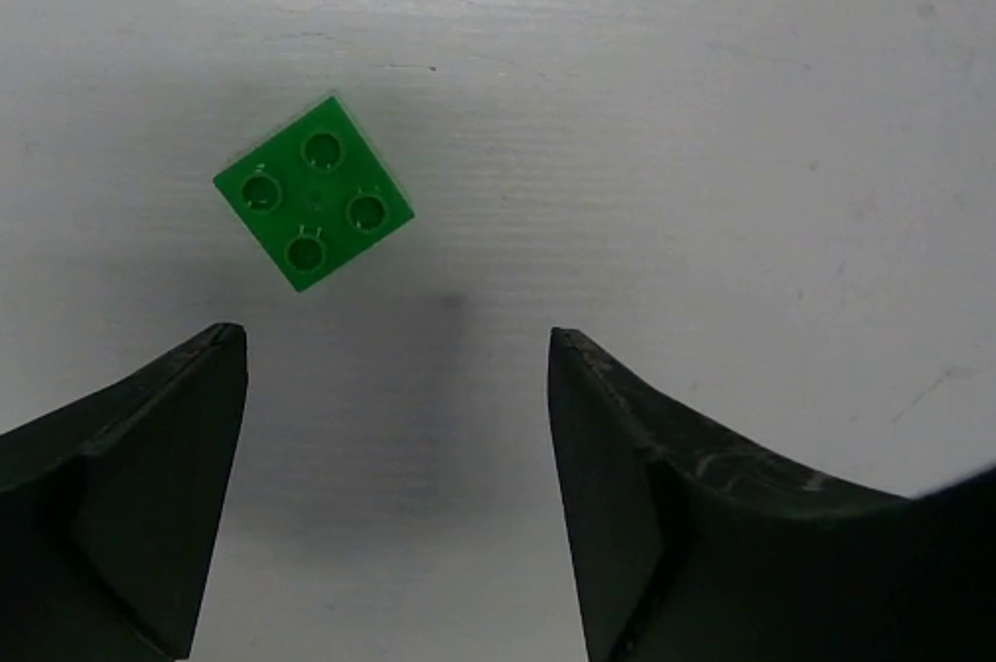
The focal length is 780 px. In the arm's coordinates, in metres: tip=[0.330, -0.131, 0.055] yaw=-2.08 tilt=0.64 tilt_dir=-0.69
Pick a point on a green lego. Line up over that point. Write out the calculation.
Green lego: pixel (314, 196)
Spot straight below the gripper: (377, 278)
Gap right in the image ~ -0.015 m
Gap up in the image ~ 0.025 m
Image right, in the arm's axes = (cos(yaw), sin(yaw)) = (cos(-2.08), sin(-2.08)) = (-0.487, -0.873)
Image up, in the arm's axes = (-sin(yaw), cos(yaw)) = (0.873, -0.487)
Move = gap right * image right + gap up * image up = -0.015 * (-0.487, -0.873) + 0.025 * (0.873, -0.487) = (0.029, 0.001) m
Goal = tip + move = (0.330, -0.131) + (0.029, 0.001) = (0.359, -0.130) m
Distance to move = sqrt(0.029**2 + 0.001**2) = 0.029 m
Already lined up (within 0.02 m)? 0.029 >= 0.02, so no
